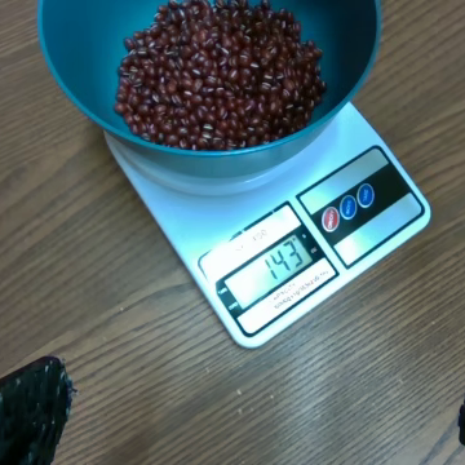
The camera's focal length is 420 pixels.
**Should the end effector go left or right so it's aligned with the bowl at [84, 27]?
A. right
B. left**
B

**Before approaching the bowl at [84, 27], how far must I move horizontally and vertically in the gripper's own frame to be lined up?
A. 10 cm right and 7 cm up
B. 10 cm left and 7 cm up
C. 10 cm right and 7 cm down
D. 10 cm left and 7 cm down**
B

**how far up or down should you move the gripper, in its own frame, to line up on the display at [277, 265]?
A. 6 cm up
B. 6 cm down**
B

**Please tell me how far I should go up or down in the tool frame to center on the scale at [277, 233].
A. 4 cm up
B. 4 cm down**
B

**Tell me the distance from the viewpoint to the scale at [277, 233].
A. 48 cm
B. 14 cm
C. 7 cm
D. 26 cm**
D

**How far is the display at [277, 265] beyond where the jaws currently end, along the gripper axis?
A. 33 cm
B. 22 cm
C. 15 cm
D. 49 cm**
C

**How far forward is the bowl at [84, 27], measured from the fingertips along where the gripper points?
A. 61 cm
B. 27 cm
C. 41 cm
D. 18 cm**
D

